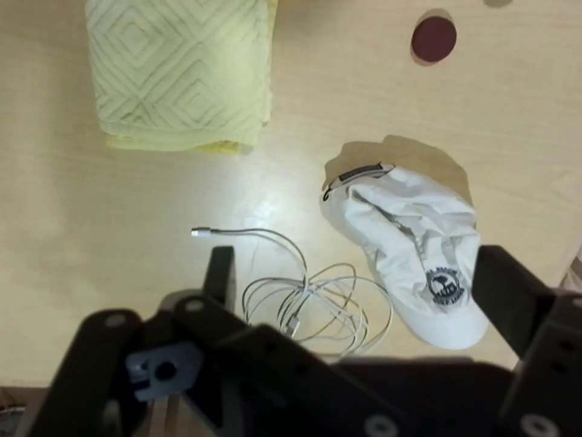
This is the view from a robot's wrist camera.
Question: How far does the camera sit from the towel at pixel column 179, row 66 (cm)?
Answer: 39.8 centimeters

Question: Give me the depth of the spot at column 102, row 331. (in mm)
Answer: 102 millimeters

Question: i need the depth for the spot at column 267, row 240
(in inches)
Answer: 20.8 inches

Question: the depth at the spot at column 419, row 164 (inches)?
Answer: 19.7 inches

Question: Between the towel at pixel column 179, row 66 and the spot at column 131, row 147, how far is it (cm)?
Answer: 10.3 centimeters

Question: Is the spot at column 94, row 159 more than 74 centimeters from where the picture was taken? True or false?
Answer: false

